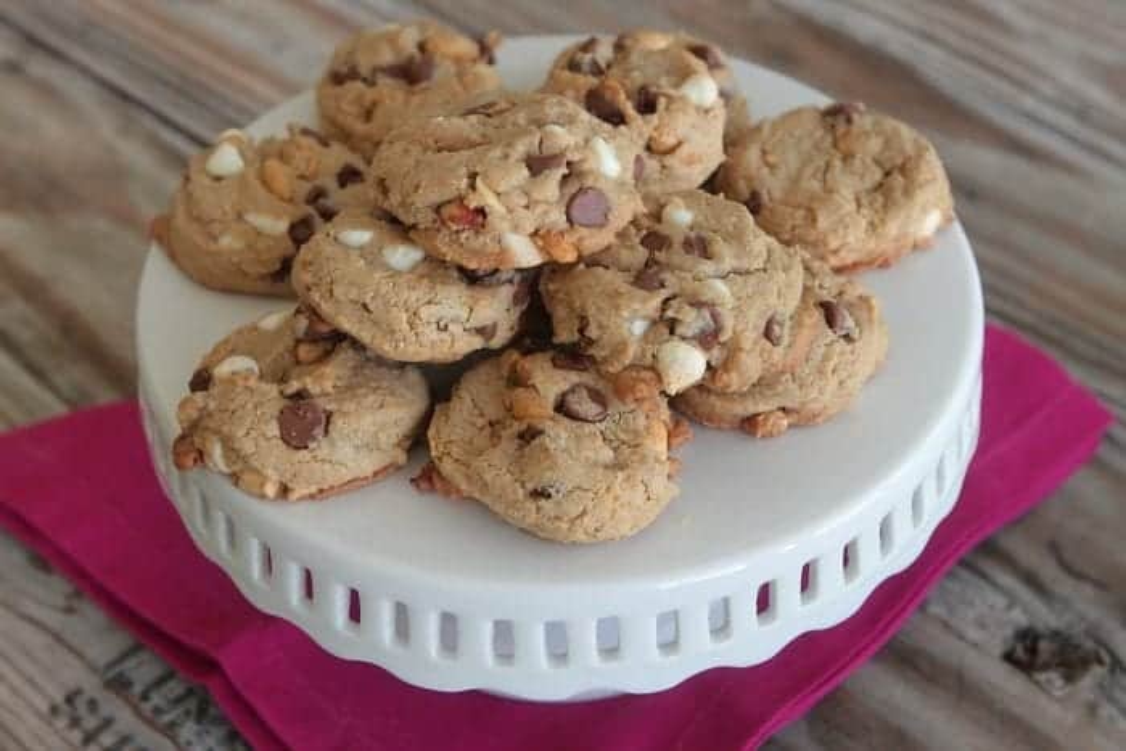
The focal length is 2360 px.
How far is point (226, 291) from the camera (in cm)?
76.5
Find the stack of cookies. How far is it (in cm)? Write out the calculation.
Pixel: (541, 272)
Endpoints: (187, 272), (946, 221)
Size in the image = √((946 - 187)² + (272 - 221)²) = 761 px
True size ≈ 22.4 cm
Distance = focal length · true size / size in the image = 2360 · 22.4 / 761 = 69.5 cm
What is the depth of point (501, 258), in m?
0.671
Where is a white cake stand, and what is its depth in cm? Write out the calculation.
Pixel: (645, 584)
Endpoints: (195, 539), (967, 462)
Size in the image = √((967 - 195)² + (539 - 462)²) = 776 px
True size ≈ 23.0 cm
Distance = focal length · true size / size in the image = 2360 · 23.0 / 776 = 69.9 cm
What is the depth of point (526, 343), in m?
0.707
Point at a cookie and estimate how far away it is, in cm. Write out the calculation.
Pixel: (510, 182)
Endpoints: (375, 182), (632, 182)
Size in the image = 632 - 375 = 257 px
True size ≈ 7.4 cm
Distance = focal length · true size / size in the image = 2360 · 7.4 / 257 = 68.0 cm
